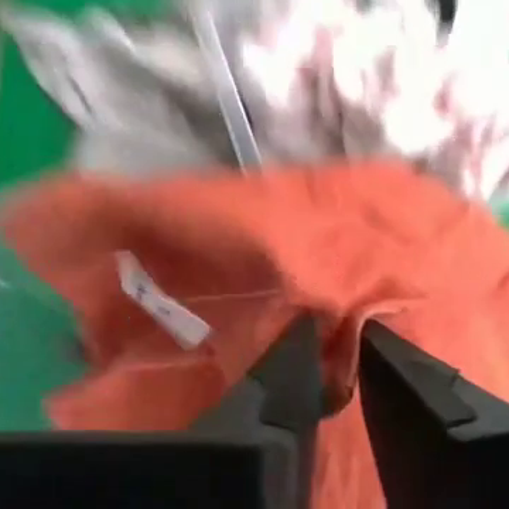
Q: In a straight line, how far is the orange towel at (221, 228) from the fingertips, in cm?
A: 4.2 cm
